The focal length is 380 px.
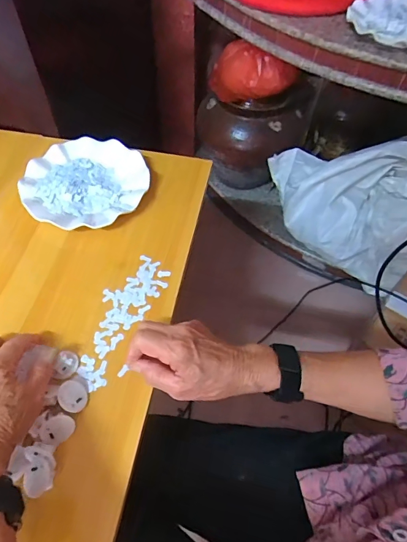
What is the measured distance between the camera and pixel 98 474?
0.378 metres

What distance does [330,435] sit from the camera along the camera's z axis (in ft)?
1.718

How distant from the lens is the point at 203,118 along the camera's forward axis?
110.6 cm

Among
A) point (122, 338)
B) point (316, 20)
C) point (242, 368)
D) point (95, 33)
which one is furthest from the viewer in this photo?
point (95, 33)

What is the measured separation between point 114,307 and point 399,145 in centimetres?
78.9

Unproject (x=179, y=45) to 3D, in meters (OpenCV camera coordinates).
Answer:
(-0.066, -0.613, 1.069)

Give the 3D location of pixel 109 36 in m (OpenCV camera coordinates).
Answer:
(-0.261, -0.645, 1.079)

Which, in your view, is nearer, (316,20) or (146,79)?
(316,20)

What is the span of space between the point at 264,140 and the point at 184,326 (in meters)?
0.808

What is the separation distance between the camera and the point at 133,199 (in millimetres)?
554

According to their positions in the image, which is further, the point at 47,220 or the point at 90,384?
the point at 47,220

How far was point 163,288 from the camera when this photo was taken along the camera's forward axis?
19.36 inches

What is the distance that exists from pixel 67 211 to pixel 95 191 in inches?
2.12

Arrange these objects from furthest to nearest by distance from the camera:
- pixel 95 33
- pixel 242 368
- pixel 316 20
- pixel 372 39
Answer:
1. pixel 95 33
2. pixel 316 20
3. pixel 372 39
4. pixel 242 368

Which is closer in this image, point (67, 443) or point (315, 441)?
point (67, 443)

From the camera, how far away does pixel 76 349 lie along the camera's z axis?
440 mm

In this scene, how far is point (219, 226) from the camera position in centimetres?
122.1

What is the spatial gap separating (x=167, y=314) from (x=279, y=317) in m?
0.612

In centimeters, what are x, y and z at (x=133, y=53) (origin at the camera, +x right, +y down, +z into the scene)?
(-20.0, -61.7, 111.3)

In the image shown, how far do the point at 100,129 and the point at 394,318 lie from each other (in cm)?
107.9

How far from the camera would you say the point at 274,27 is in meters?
0.765

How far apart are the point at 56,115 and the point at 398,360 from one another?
4.043 ft

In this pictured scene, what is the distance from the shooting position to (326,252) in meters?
0.996
